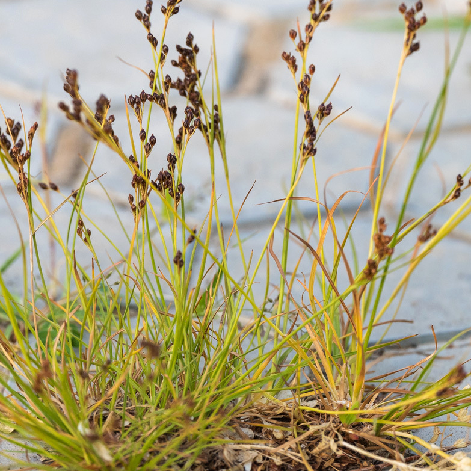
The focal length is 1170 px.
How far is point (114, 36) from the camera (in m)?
0.963
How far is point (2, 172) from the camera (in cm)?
82.1
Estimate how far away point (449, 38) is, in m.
0.964
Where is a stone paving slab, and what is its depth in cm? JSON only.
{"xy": [90, 40], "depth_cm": 96.0}
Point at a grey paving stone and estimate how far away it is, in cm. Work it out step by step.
Location: (251, 160)
Edges: (95, 160), (370, 162)
Size in pixels = √((370 - 95)² + (162 - 160)²) = 275 px
Real size ≈ 19.9 cm
Distance from the camera = focal length · real size / size in pixels = 1170 · 19.9 / 275 = 84.7 cm
